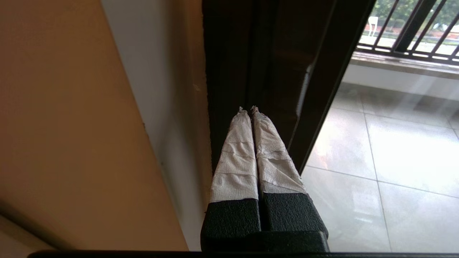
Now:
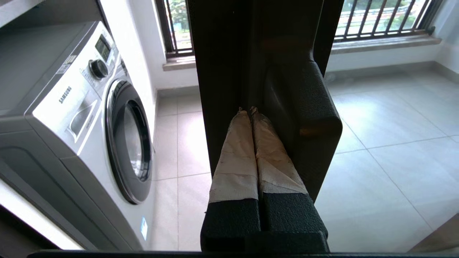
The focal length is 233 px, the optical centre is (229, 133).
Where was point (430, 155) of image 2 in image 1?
out of view
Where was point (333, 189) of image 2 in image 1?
[440, 233]
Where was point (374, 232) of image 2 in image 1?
out of view
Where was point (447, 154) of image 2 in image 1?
out of view
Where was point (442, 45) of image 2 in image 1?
out of view
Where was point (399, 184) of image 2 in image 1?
out of view
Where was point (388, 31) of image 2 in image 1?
out of view
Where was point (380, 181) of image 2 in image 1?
out of view
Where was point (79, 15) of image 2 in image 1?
out of view
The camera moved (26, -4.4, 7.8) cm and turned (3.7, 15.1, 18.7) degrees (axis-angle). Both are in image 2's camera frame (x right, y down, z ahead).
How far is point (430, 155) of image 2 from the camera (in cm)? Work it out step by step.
In image 1: out of view, so can't triangulate
Depth by eye ≈ 140.9 cm
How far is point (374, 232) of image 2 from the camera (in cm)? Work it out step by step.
In image 1: out of view, so can't triangulate
Depth by eye ≈ 112.9 cm
